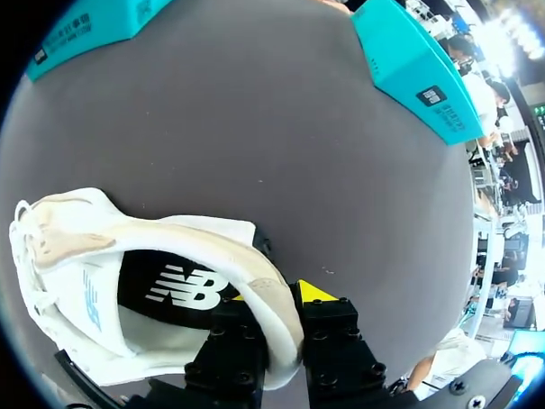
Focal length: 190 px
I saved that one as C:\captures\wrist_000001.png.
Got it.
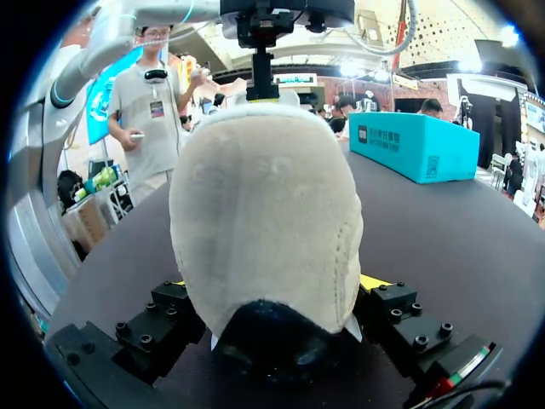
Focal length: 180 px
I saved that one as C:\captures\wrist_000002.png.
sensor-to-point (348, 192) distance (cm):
5.6
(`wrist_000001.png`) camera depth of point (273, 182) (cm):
18.3
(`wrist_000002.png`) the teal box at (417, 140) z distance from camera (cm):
26.2
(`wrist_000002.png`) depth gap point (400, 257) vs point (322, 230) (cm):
8.7
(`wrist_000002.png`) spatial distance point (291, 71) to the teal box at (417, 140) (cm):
679.1
